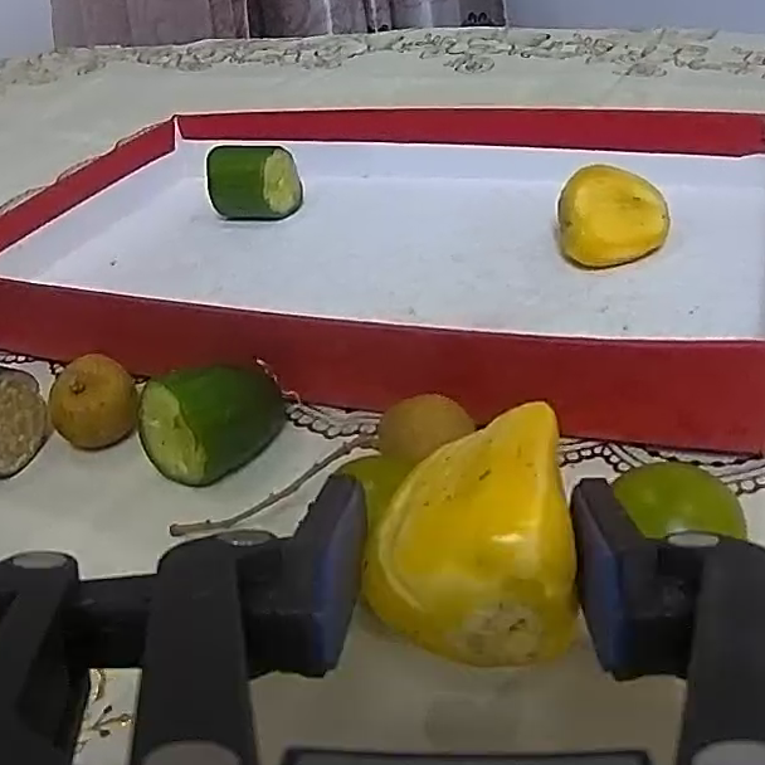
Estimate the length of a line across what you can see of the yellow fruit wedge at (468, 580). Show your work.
Real span ≈ 3.4 cm
Endpoints: (463, 435), (471, 666)
Span in pixels = sqrt((471 - 463)^2 + (666 - 435)^2) = 231 px
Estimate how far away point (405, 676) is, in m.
0.183
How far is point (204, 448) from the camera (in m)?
0.243
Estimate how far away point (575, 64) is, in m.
0.610
